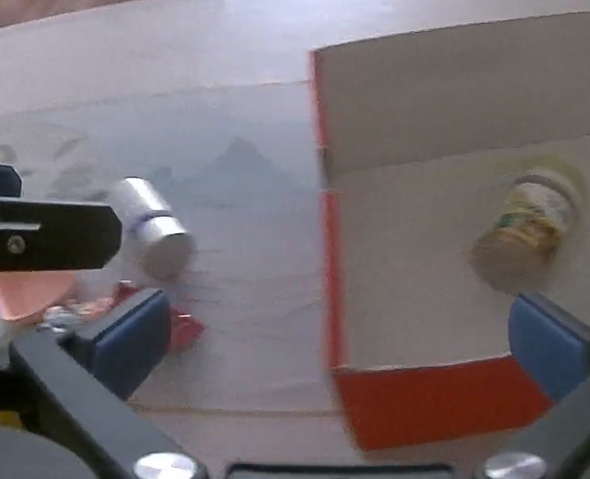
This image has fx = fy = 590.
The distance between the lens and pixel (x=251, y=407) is 0.33 meters.
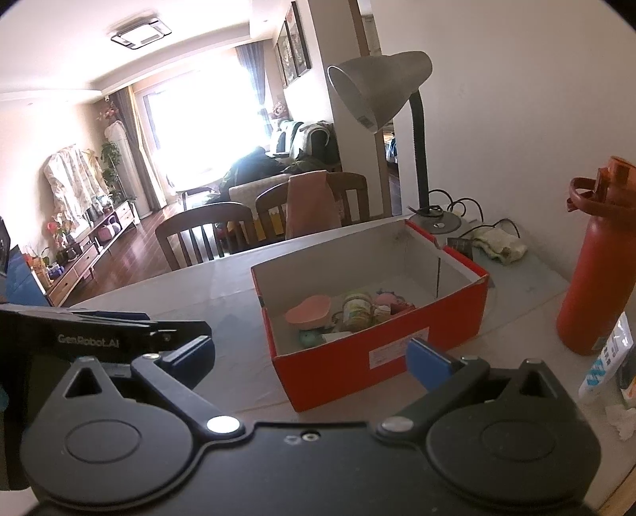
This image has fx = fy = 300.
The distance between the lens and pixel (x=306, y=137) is 1.98 meters.
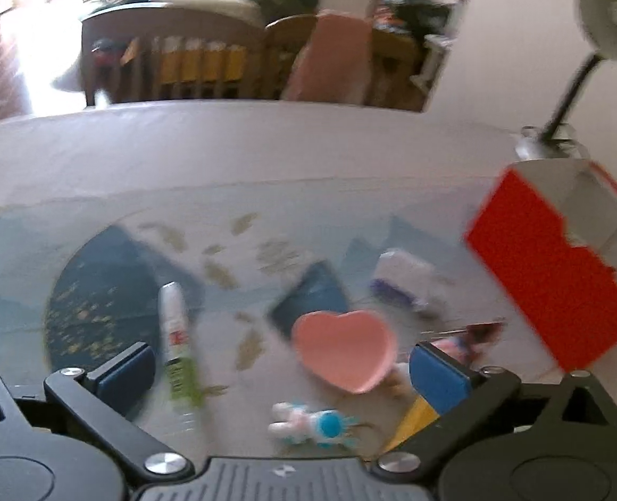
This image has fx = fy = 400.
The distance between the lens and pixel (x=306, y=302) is 0.32 meters.
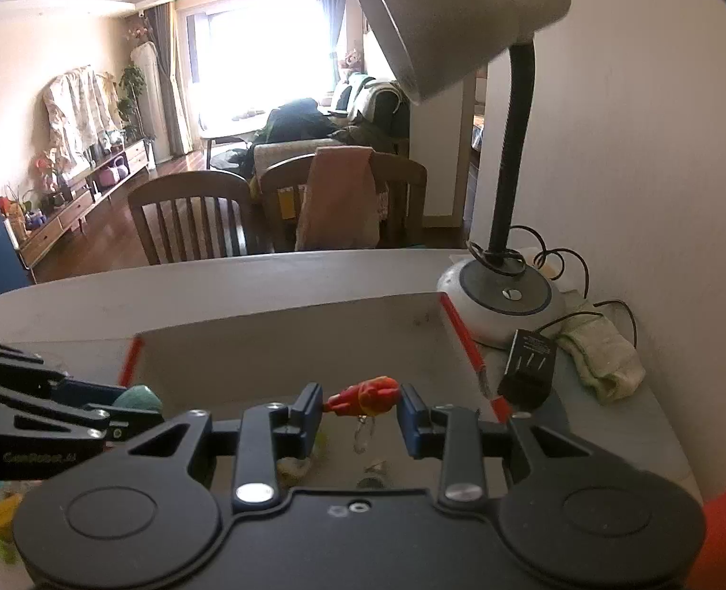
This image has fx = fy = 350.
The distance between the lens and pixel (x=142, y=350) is 0.26 meters.
